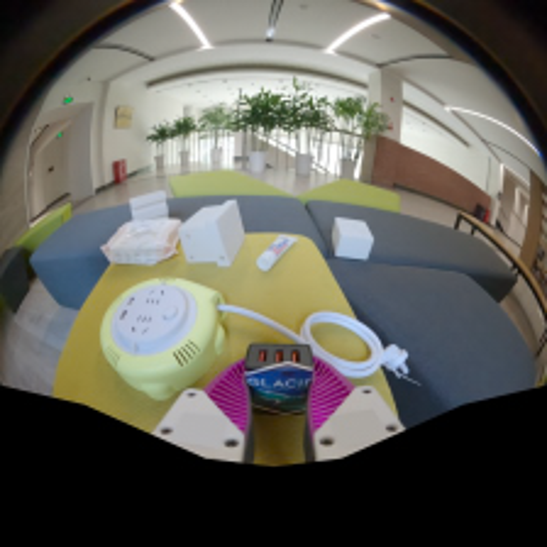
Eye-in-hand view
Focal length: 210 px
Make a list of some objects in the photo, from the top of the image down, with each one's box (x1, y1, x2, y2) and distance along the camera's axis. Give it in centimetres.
- green potted plant: [283, 78, 332, 176]; 300.0 cm
- green potted plant: [234, 88, 286, 173]; 290.0 cm
- green potted plant: [332, 95, 366, 181]; 298.1 cm
- green potted plant: [200, 103, 232, 164]; 441.4 cm
- green potted plant: [171, 117, 198, 168]; 425.1 cm
- green potted plant: [147, 122, 171, 168]; 424.6 cm
- red fire extinguisher box: [112, 159, 127, 183]; 339.9 cm
- green bench: [168, 171, 293, 198]; 107.7 cm
- green bench: [298, 178, 400, 212]; 108.7 cm
- white box: [129, 190, 168, 220]; 47.9 cm
- white box: [178, 200, 244, 266]; 29.8 cm
- white box: [332, 217, 374, 259]; 44.7 cm
- white tube: [256, 234, 295, 271]; 36.8 cm
- wet wipes package: [247, 344, 313, 415]; 11.5 cm

